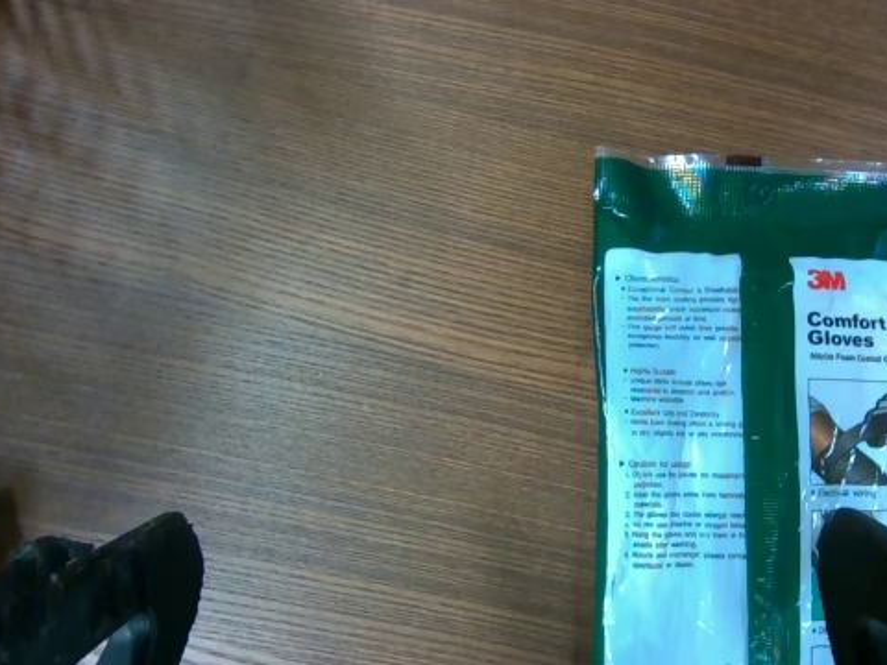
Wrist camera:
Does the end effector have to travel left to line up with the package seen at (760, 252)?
No.
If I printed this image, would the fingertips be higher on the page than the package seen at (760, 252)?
No.
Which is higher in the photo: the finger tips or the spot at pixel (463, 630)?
The finger tips are higher in the photo.
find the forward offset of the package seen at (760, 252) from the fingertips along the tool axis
I'd say 0.155 meters.
